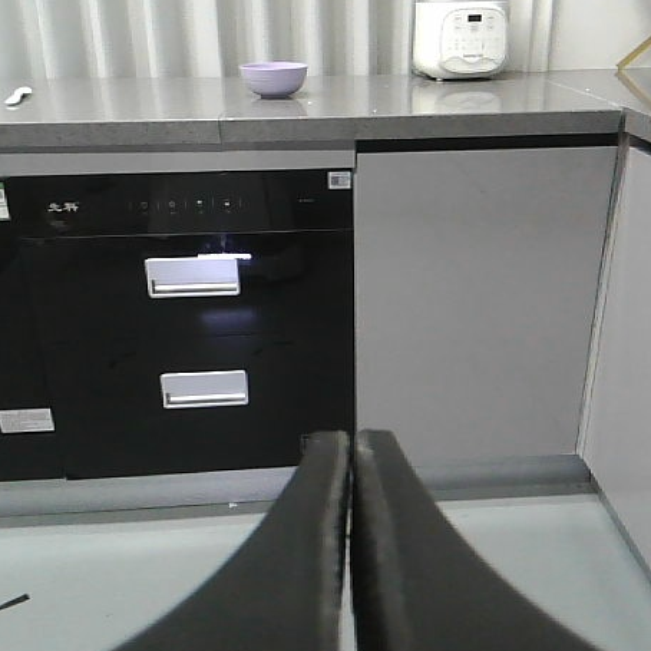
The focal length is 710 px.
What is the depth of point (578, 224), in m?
1.292
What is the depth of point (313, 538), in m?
0.083
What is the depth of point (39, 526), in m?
1.486
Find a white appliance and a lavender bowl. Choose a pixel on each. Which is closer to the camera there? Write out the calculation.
White appliance: pixel (461, 19), depth ≈ 152.6 cm
Lavender bowl: pixel (276, 78), depth ≈ 133.8 cm
Depths: 133.8 < 152.6
Closer: lavender bowl
